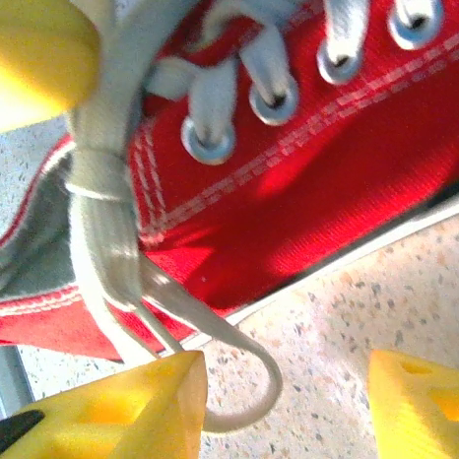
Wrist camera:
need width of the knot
around 10 mm

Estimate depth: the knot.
around 70 mm

